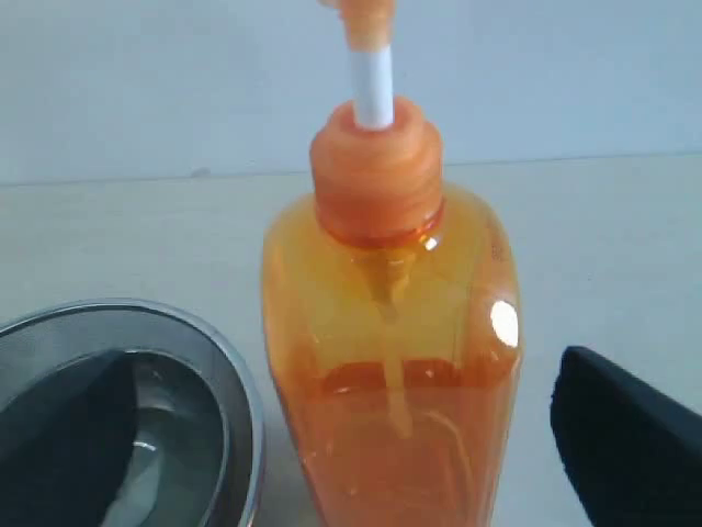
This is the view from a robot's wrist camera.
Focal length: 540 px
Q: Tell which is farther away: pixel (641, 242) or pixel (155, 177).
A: pixel (155, 177)
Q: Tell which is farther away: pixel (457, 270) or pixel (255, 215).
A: pixel (255, 215)
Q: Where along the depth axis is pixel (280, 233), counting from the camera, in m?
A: 0.49
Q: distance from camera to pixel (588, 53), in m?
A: 0.46
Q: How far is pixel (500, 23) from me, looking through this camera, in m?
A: 0.44
